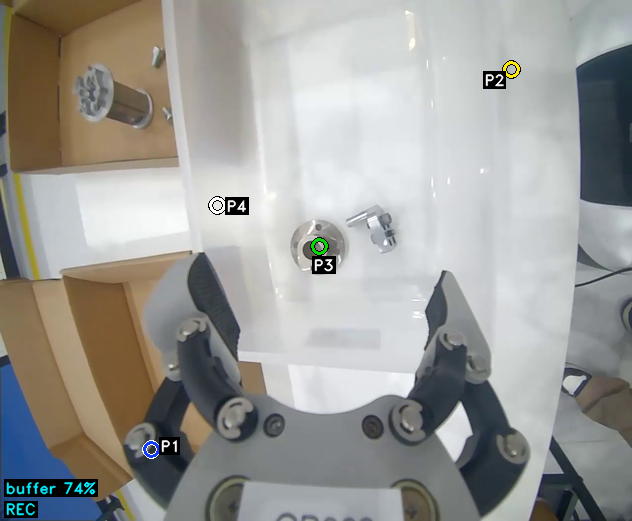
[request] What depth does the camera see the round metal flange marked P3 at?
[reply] ~231 mm
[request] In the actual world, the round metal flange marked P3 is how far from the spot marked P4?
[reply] ~98 mm
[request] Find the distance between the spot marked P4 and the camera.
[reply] ~199 mm
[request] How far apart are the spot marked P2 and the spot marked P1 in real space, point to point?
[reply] ~320 mm
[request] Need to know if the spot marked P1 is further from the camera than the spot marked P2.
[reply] no
